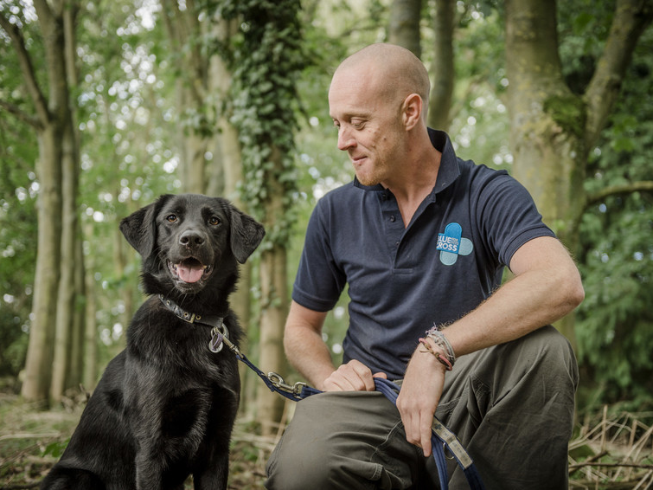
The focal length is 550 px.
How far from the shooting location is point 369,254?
2.56 meters

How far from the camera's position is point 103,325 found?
24.3m

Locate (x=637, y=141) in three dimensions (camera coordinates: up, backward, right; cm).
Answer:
(170, -889, 513)

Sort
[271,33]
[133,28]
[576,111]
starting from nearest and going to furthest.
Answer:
1. [576,111]
2. [271,33]
3. [133,28]

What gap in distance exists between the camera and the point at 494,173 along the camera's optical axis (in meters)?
2.41

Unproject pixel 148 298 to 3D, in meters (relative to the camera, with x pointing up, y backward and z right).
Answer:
(-0.27, -2.85, -0.92)

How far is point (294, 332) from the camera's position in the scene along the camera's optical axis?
9.04ft

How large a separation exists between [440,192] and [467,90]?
32.6ft

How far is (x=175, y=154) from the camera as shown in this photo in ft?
54.4

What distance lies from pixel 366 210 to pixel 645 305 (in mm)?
7519

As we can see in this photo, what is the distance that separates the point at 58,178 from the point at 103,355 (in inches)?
696

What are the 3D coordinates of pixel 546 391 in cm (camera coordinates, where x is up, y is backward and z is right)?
(-51, -189, 77)

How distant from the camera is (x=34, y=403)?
7.54 meters

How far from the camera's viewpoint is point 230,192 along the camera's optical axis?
6.13 m

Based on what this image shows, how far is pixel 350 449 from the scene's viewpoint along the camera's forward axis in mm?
2096

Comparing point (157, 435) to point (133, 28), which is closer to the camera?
point (157, 435)

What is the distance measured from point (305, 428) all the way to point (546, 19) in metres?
3.99

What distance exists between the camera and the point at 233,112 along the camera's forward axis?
6.20 meters

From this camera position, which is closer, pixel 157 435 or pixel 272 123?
pixel 157 435

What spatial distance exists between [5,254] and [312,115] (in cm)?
702

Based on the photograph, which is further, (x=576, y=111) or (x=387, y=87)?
(x=576, y=111)

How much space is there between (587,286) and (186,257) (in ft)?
24.2

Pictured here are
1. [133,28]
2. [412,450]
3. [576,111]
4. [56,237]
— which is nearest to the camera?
[412,450]
